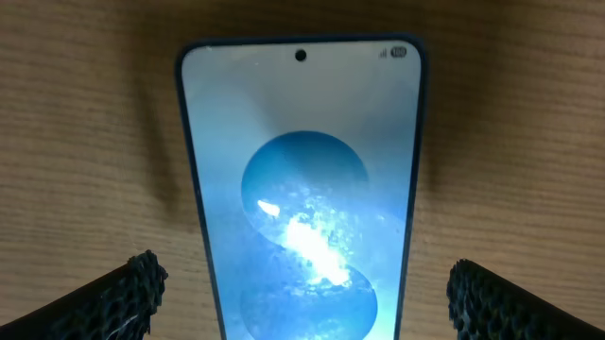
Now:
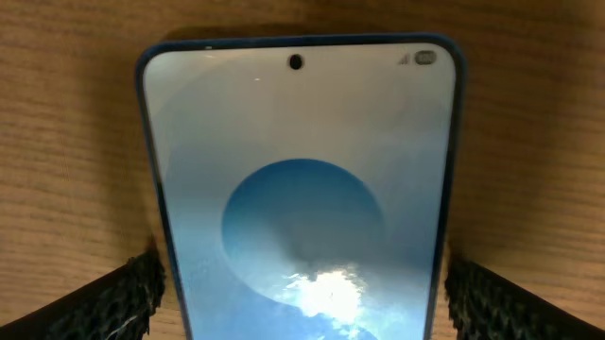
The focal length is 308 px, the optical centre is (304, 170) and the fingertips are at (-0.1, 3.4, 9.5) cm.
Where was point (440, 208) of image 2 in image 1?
[411, 170]
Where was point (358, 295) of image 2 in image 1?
[349, 240]
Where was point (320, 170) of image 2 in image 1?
[319, 139]
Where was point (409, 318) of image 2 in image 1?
[389, 256]
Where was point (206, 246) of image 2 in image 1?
[229, 203]
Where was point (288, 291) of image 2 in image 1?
[294, 236]
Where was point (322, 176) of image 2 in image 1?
[321, 143]
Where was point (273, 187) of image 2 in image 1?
[282, 153]
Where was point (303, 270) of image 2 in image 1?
[306, 220]
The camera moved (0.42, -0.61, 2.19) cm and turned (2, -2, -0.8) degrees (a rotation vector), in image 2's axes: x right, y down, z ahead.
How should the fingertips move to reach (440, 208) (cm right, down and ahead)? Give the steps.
Same point in image 1: (411, 170)
Lens distortion: small
With the camera's turn undone = (411, 170) rotated by (-2, 2, 0.8) degrees = (423, 182)
Disparity in y = 182 - 208 = -26 px
Pixels from centre = 182 - 170 = 12 px
Depth = (focal length × move down - pixels from centre × move ahead) / disparity = (308 × (-0.61) - 12 × 2.19) / (-26) = (-187.88 - 26.28) / (-26) = -214.16 / (-26) = 8.2 cm
Right of the camera = (x - centre x) × depth / focal length = (440 - 304) × 8.2 / 308 = 3.6 cm
Down from the camera = (y - centre y) × depth / focal length = (208 - 170) × 8.2 / 308 = 1.0 cm
From the fingertips = (right, down, depth) - fingertips = (3.6, 1.0, 8.2) - (-0.1, 3.4, 9.5) = (3.7, -2.4, -1.3) cm
Between the fingers? no
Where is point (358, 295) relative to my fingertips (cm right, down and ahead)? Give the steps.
Same point in image 1: (349, 240)
Lens distortion: small
With the camera's turn undone = (349, 240) rotated by (-2, 2, 0.8) degrees = (359, 253)
Disparity in y = 253 - 295 = -42 px
Pixels from centre = 253 - 170 = 83 px
Depth = (focal length × move down - pixels from centre × move ahead) / disparity = (308 × (-0.61) - 83 × 2.19) / (-42) = (-187.88 - 181.77) / (-42) = -369.65 / (-42) = 8.8 cm
Right of the camera = (x - centre x) × depth / focal length = (358 - 304) × 8.8 / 308 = 1.5 cm
Down from the camera = (y - centre y) × depth / focal length = (295 - 170) × 8.8 / 308 = 3.6 cm
From the fingertips = (right, down, depth) - fingertips = (1.5, 3.6, 8.8) - (-0.1, 3.4, 9.5) = (1.6, 0.2, -0.7) cm
Between the fingers? yes
